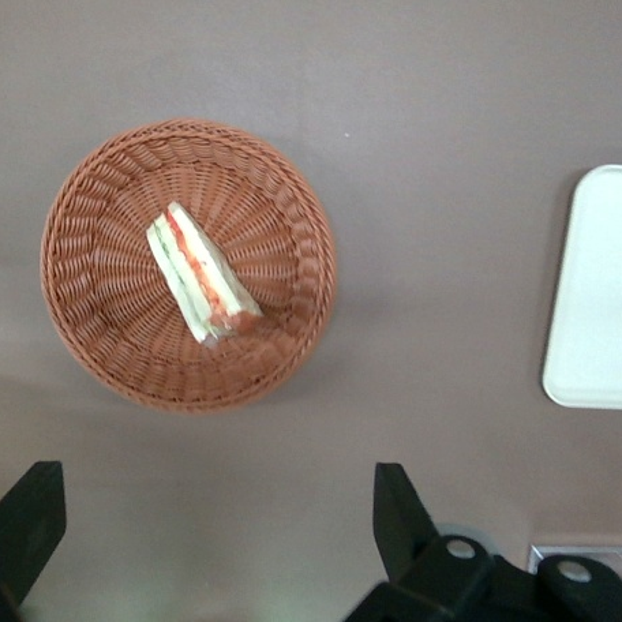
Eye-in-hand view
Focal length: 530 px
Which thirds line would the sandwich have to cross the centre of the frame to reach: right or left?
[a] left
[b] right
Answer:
b
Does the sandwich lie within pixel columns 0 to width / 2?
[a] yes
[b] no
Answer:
a
